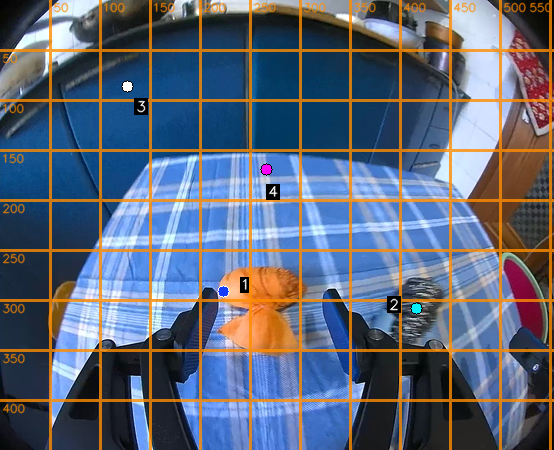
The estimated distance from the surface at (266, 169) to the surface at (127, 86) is 31.6 cm.
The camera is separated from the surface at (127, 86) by 24.7 cm.
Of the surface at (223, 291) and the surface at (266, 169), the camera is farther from the surface at (266, 169).
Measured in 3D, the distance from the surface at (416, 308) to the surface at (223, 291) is 14.2 cm.
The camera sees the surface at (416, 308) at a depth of 12.2 cm.
